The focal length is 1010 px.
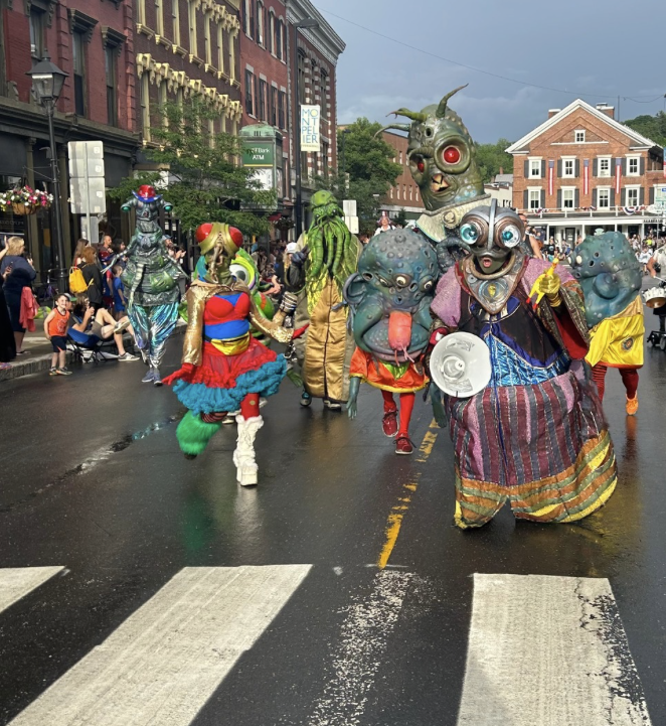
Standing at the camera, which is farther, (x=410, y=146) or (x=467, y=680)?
(x=410, y=146)

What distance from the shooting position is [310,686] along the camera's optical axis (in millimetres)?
4196

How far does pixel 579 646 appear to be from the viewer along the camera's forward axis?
14.7 feet

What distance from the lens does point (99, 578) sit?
5680 mm

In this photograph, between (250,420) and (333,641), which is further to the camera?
(250,420)

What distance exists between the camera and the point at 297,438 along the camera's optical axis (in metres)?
9.61

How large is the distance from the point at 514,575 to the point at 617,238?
4.65 m

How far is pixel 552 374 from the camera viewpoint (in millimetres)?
6004

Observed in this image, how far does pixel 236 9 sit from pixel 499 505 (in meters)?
40.9

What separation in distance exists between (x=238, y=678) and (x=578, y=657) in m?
1.46

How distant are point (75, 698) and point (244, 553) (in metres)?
1.94

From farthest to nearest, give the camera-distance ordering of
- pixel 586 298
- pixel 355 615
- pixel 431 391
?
pixel 586 298, pixel 431 391, pixel 355 615

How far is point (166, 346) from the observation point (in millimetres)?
18485

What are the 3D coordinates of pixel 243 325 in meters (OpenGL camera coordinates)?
(-0.69, 0.29, -7.86)

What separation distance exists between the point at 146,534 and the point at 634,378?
566 centimetres

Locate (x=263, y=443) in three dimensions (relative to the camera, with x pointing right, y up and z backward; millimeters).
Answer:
(-644, -743, -9396)

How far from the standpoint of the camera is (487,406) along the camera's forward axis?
596 cm

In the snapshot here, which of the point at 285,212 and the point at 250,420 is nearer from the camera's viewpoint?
the point at 250,420

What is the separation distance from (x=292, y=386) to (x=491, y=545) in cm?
746

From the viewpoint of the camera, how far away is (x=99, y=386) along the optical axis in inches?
536

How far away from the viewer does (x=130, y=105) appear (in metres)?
30.8

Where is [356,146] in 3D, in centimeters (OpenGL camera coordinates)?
(172, 1573, -7292)

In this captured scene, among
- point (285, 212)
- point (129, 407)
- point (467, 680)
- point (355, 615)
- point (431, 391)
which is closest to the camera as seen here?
point (467, 680)
